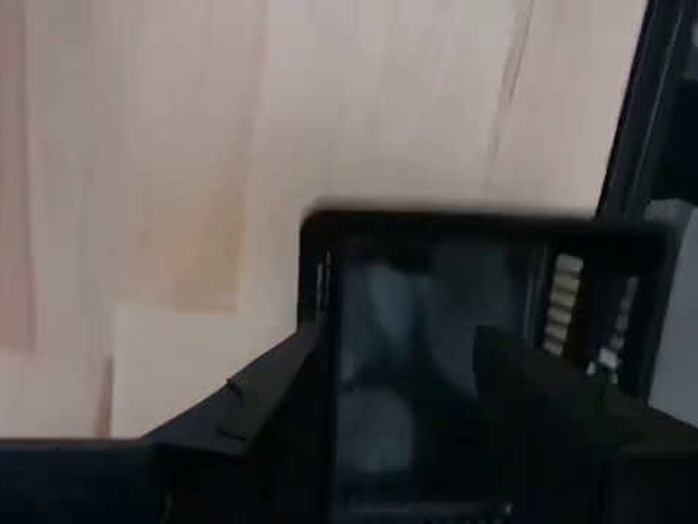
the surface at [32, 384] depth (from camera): 7.2 inches.
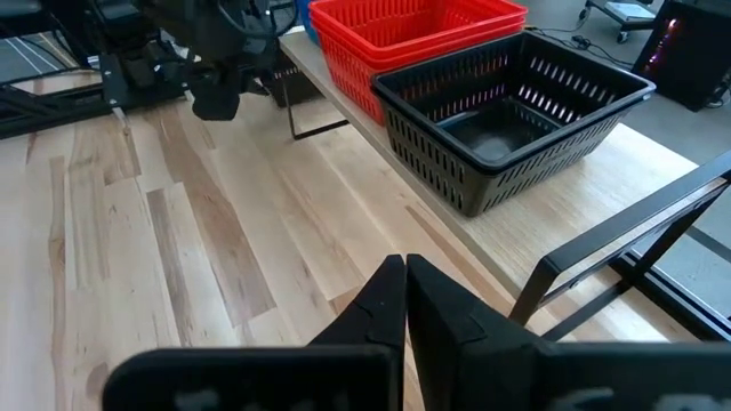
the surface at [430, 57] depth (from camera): 10.3 inches.
